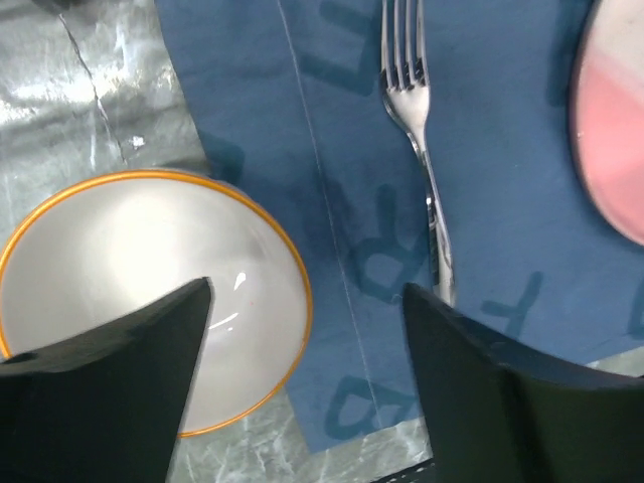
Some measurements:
lateral offset of the wider brown-rimmed ceramic bowl seen at (119, 238) from the gripper fingers (centimeters)? A rough figure will do. Answer in a sentence. The side-to-side move that centers the gripper on the wider brown-rimmed ceramic bowl seen at (119, 238) is 8 centimeters to the left.
Is the blue placemat seen at (278, 74) beyond where the jaws end up after a 6 centimeters advance along their pointing direction? (yes/no) Yes.
From the fingertips, how far forward (along the gripper axis) is the wider brown-rimmed ceramic bowl seen at (119, 238) (centimeters)? A rough figure will do. Answer in a sentence. The wider brown-rimmed ceramic bowl seen at (119, 238) lies ahead of the gripper tips, along the gripper axis, by 3 centimeters.
Would the tool's pointing direction hit within 3 centimeters of the blue placemat seen at (278, 74)? (yes/no) No.
